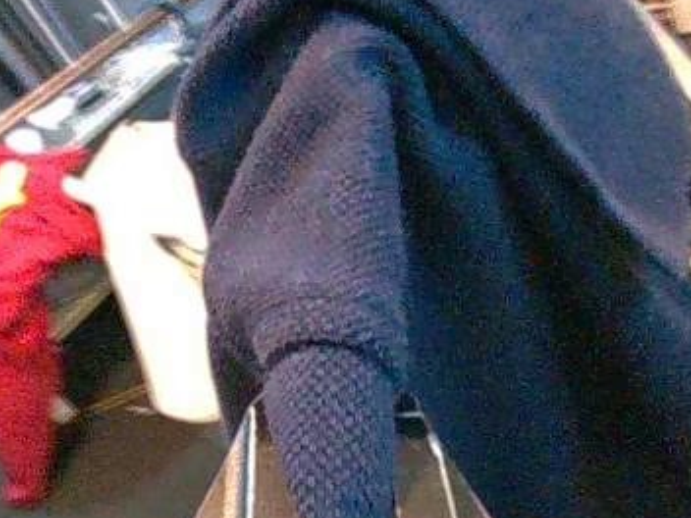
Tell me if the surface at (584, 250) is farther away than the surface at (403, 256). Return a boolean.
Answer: true
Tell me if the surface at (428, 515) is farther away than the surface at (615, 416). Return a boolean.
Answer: false
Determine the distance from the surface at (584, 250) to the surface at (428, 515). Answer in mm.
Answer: 53 mm
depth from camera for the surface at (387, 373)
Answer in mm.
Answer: 78 mm
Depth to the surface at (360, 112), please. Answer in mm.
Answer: 94 mm
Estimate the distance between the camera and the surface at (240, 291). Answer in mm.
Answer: 91 mm
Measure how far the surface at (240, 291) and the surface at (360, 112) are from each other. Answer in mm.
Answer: 25 mm
